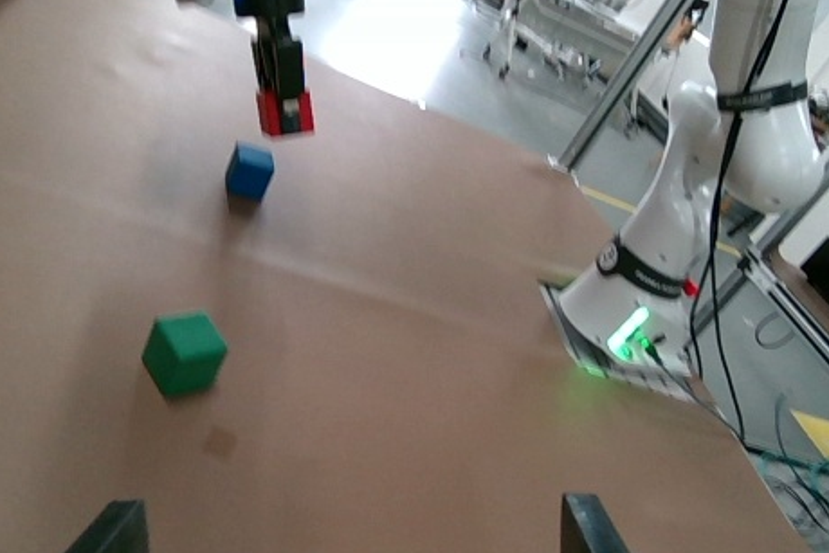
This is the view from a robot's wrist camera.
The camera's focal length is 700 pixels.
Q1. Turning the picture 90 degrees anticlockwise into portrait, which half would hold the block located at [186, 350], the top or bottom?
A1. Bottom

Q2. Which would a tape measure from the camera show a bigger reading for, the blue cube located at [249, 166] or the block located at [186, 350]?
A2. The blue cube

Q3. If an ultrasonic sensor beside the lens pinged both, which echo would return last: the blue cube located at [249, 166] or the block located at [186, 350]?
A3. The blue cube

